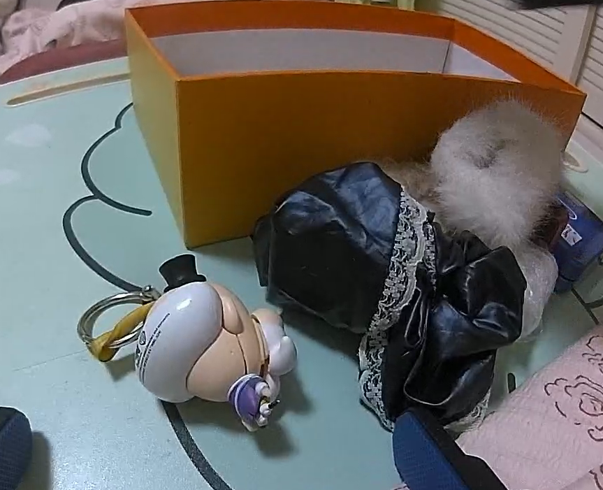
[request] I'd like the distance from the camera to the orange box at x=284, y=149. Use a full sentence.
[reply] The depth of the orange box at x=284, y=149 is 14.9 centimeters.
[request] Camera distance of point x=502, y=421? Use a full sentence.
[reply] The range from the camera to point x=502, y=421 is 10.4 centimeters.
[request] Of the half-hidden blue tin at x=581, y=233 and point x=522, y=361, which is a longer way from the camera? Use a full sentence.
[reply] Between the half-hidden blue tin at x=581, y=233 and point x=522, y=361, the object deeper in the scene is the half-hidden blue tin at x=581, y=233.
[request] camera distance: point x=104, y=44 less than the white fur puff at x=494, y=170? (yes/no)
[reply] no
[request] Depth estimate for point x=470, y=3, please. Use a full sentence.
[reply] In this image, the depth of point x=470, y=3 is roughly 89.4 centimeters.
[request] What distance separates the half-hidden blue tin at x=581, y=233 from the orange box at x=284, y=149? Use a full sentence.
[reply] A straight line from the half-hidden blue tin at x=581, y=233 to the orange box at x=284, y=149 would be 14.7 centimeters long.
